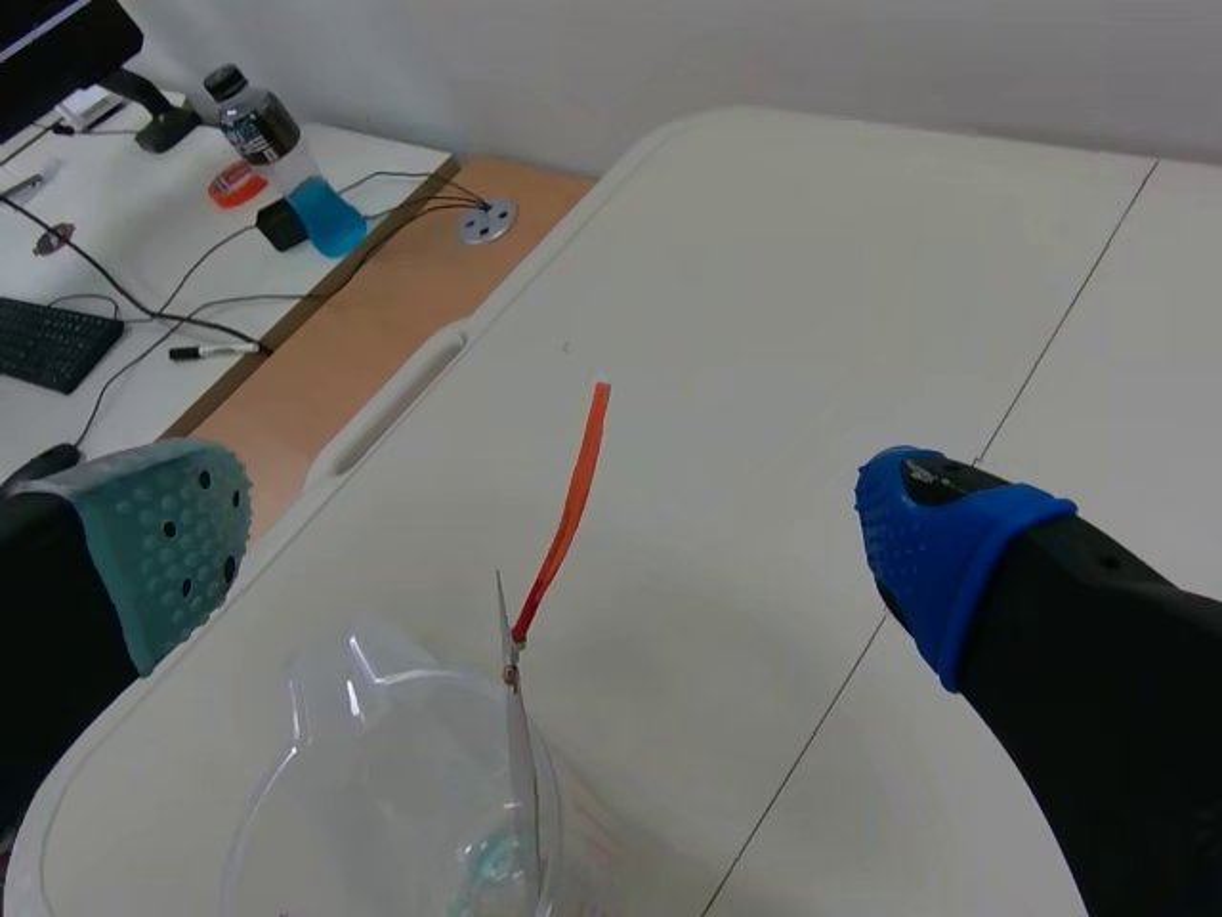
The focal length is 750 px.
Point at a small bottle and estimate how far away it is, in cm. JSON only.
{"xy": [260, 128], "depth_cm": 77.0}
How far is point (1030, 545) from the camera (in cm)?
8.1
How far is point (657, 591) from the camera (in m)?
0.31
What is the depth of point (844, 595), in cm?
28.2
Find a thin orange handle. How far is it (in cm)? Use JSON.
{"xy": [587, 459], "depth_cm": 34.6}
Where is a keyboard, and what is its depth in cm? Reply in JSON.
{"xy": [52, 344], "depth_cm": 96.3}
